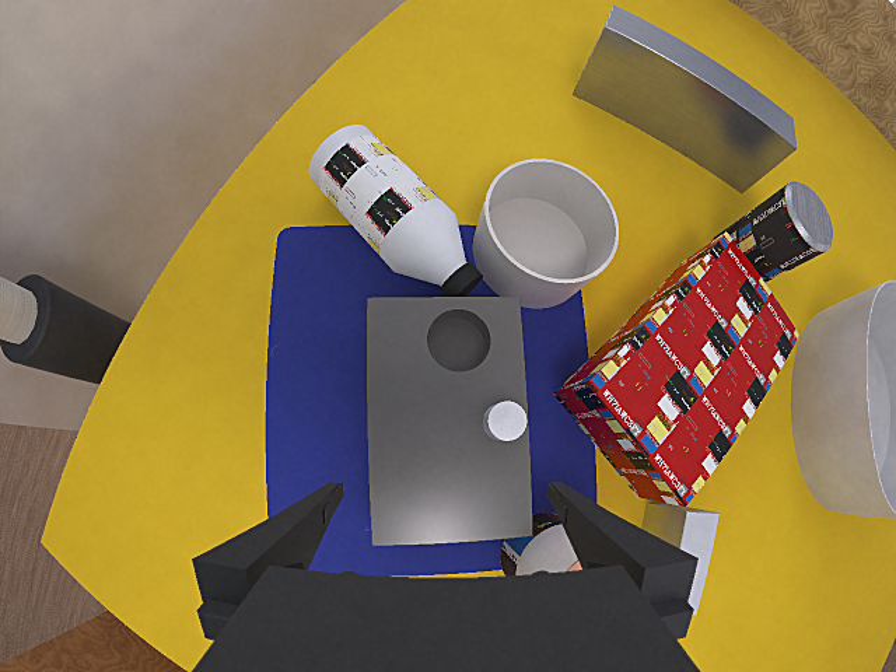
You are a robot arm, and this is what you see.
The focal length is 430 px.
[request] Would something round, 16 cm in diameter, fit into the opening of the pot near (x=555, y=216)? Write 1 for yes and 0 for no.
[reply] 0
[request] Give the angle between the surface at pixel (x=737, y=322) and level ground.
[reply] 0°
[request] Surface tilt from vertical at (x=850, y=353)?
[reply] 0°
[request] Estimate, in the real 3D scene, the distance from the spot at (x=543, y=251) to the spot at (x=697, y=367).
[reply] 15 cm
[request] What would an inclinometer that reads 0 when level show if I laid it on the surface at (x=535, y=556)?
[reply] 90°
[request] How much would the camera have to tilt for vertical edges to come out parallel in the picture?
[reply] 76°
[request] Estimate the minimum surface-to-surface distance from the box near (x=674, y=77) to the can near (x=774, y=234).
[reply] 7 cm
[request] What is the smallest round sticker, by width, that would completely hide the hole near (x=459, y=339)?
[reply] 4 cm
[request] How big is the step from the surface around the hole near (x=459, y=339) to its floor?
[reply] 2 cm
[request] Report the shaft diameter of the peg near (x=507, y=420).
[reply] 2 cm
